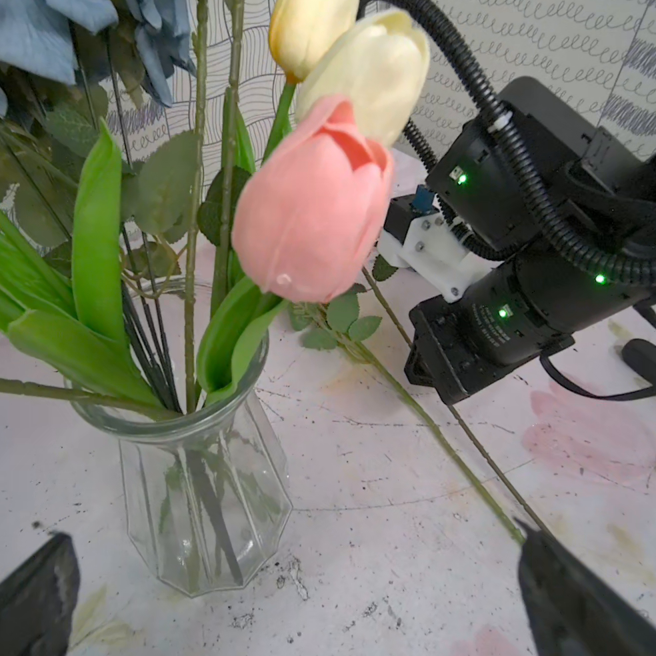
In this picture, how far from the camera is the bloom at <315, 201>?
9.1 cm

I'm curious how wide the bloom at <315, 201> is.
3.9 cm

